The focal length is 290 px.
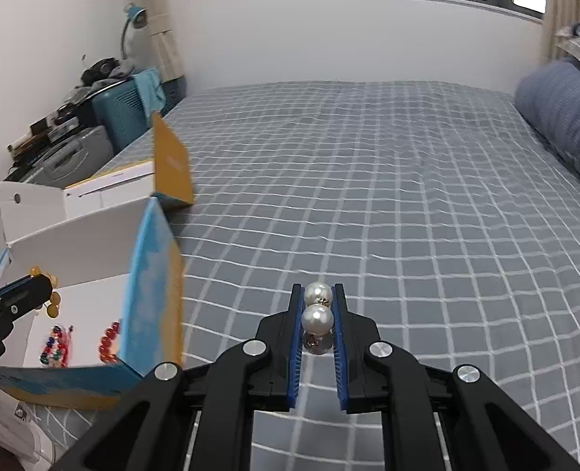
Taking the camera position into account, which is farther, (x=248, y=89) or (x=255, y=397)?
(x=248, y=89)

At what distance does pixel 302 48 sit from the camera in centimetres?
100.7

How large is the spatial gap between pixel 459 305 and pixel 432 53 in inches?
41.51

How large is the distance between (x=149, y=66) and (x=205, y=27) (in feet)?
1.104

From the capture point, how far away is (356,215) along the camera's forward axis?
0.458 m

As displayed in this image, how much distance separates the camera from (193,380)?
70 mm

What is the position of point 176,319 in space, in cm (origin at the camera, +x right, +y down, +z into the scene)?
(-14.1, 10.3, 32.0)

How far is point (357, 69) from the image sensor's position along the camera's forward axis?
1004 millimetres

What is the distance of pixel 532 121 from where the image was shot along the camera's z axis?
640 millimetres

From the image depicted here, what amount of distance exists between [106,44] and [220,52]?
2.025 ft

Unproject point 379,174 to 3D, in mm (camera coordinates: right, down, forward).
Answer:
(184, -125, 557)

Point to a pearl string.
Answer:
(316,309)

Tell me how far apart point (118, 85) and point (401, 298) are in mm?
1263

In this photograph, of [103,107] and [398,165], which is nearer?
[398,165]

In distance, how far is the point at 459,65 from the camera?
84.5cm

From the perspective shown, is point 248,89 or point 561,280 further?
point 248,89

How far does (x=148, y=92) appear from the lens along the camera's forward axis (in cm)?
102.1

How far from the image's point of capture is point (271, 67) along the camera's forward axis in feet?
3.603
